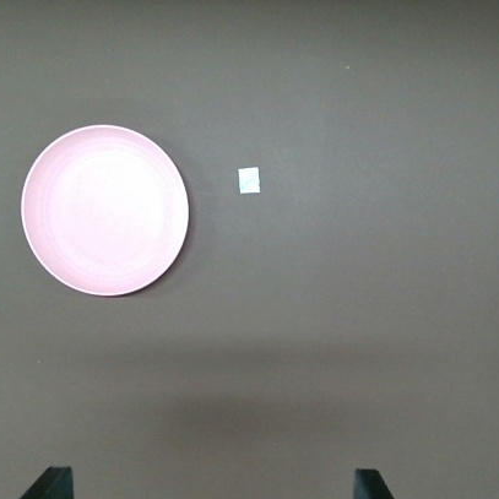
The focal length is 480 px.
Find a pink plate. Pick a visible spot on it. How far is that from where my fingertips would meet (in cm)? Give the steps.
Where the fingertips would meet: at (215, 479), depth ≈ 16.4 cm
Pink plate: at (103, 201), depth ≈ 57.2 cm
Ahead = object depth - fingertip depth = 57.2 - 16.4 = 40.8 cm
Right of the fingertips ≈ -16.1 cm
Down from the fingertips ≈ -18.0 cm
Total distance = √(ahead² + right² + down²) = √(40.8² + (-16.1)² + (-18.0)²) = 47.4 cm
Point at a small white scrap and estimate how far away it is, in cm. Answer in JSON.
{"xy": [248, 174], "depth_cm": 57.0}
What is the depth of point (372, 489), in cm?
13.2
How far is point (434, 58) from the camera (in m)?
0.552
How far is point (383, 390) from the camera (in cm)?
59.2
